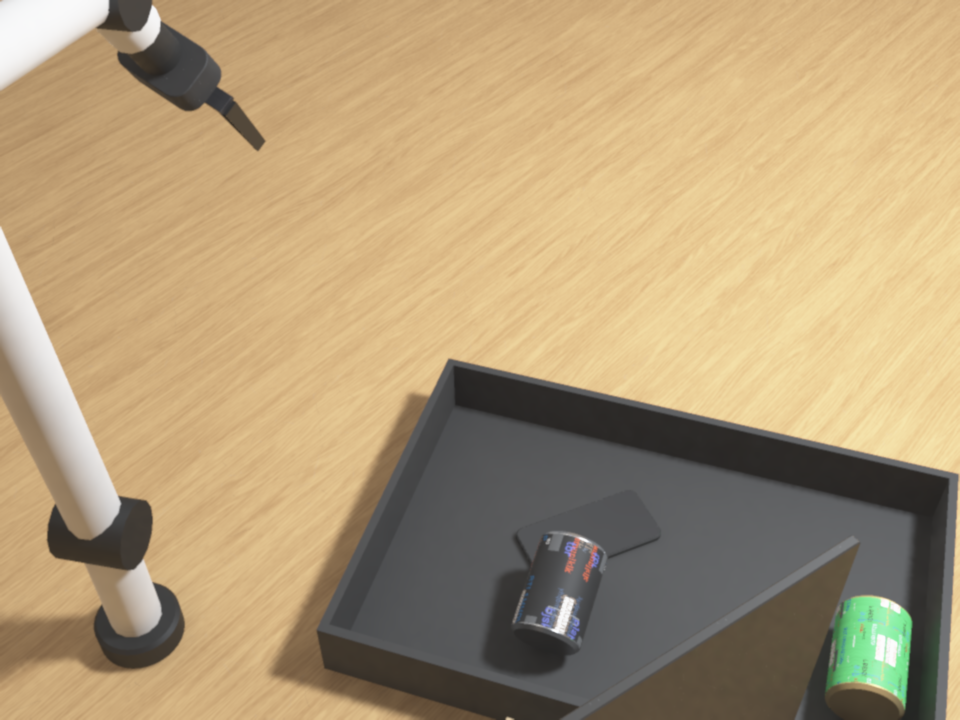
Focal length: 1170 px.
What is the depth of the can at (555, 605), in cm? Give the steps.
Actual span ≈ 12.3 cm
Endpoints: (541, 649), (579, 535)
Span in pixels = sqrt((579 - 541)^2 + (649 - 535)^2) = 120 px
Distance from the camera = focal length * actual span / span in pixels = 1170 * 12.3 / 120 = 119.9 cm
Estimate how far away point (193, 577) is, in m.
1.300
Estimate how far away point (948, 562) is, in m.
1.213
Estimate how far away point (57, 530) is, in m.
1.089
